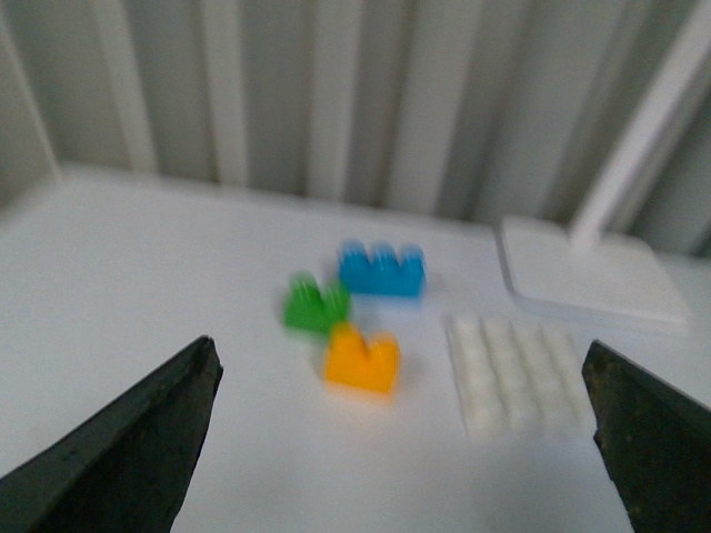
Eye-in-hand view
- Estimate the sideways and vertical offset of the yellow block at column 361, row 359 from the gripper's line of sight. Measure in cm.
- left: 0 cm, down: 19 cm
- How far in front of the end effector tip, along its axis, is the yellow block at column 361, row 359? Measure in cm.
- 21 cm
